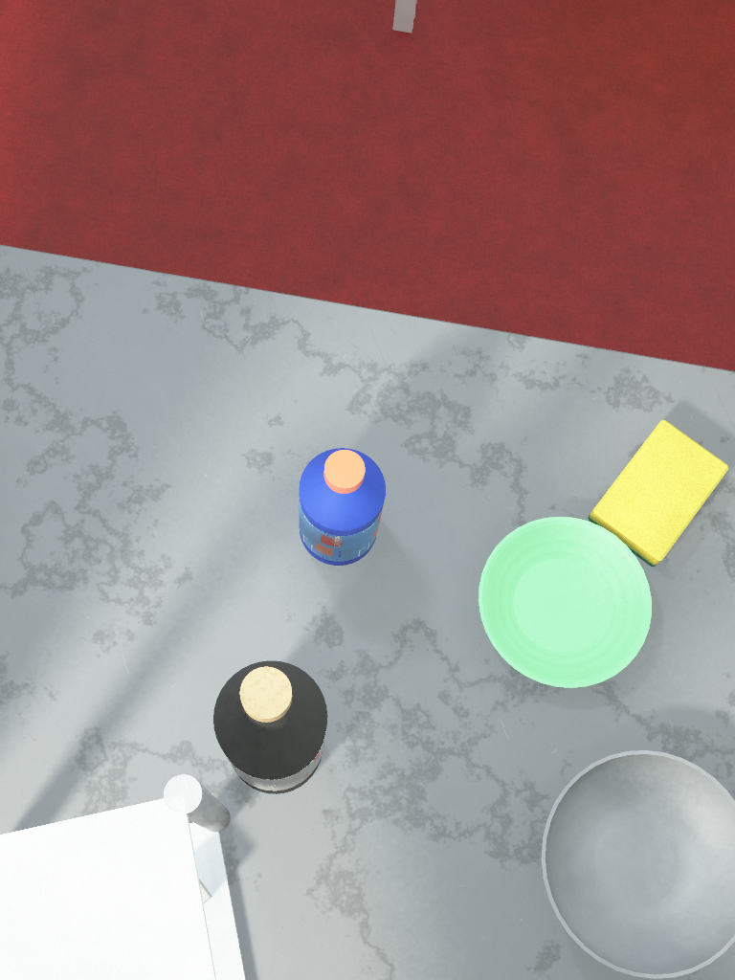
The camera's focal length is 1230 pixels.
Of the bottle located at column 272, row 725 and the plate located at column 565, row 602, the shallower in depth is the bottle.
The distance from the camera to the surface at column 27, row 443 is 1060 millimeters.
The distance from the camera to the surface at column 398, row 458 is 1074 millimeters.
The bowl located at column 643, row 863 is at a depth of 977 millimeters.
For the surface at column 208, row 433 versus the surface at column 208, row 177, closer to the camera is the surface at column 208, row 433.
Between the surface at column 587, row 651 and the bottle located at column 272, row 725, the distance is 374 millimeters.
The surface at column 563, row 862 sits 965 millimeters from the camera.
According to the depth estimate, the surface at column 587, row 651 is 1025 millimeters from the camera.
